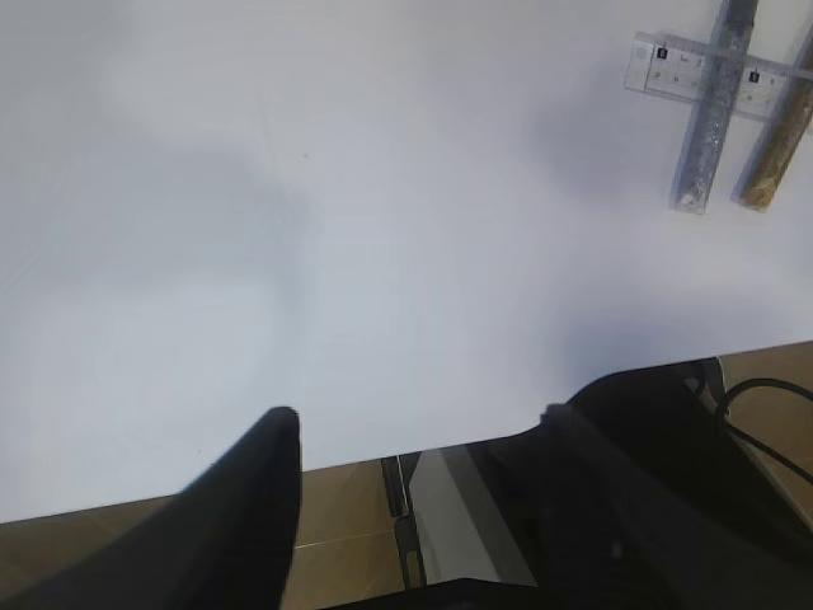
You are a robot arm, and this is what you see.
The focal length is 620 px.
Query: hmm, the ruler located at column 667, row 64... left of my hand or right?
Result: right
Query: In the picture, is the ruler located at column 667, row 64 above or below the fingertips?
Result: above
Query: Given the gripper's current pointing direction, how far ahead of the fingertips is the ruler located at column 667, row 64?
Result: approx. 24.7 centimeters
